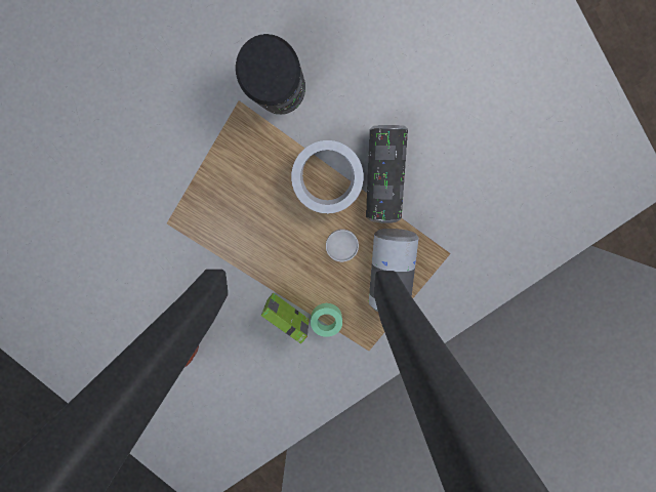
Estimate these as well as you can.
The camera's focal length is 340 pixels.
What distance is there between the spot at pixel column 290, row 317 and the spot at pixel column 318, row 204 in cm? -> 19.0
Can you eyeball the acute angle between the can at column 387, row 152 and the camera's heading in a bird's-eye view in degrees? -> 2
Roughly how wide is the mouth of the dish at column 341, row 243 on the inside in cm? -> 4.9
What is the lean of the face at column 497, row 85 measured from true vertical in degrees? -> 90
